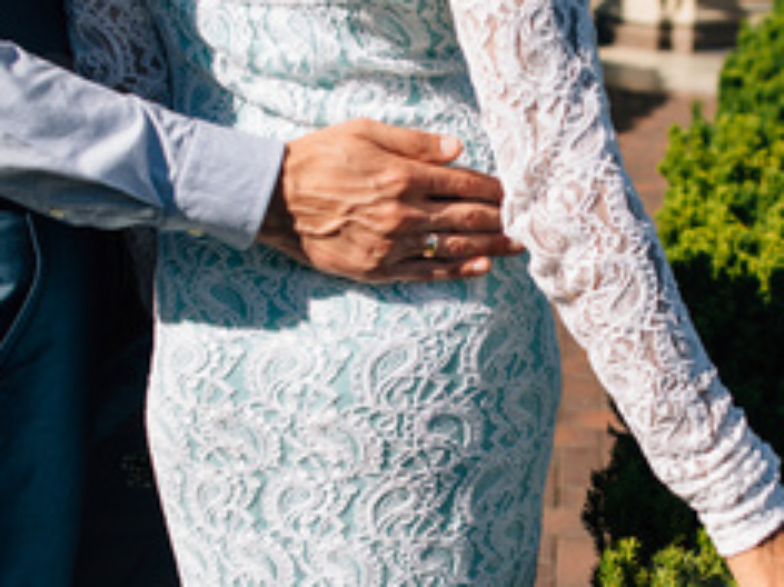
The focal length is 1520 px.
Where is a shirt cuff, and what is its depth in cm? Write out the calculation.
Position in the image: (225, 181)
Opposite edges: (211, 235), (241, 131)
Span in the image = sqrt((241 - 211)^2 + (235 - 131)^2) = 108 px
Real span ≈ 8.5 cm
Depth = focal length * real span / span in the image = 1520 * 8.5 / 108 = 119.6 cm
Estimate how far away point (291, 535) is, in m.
1.299
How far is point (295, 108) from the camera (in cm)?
126.6
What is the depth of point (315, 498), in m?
1.285
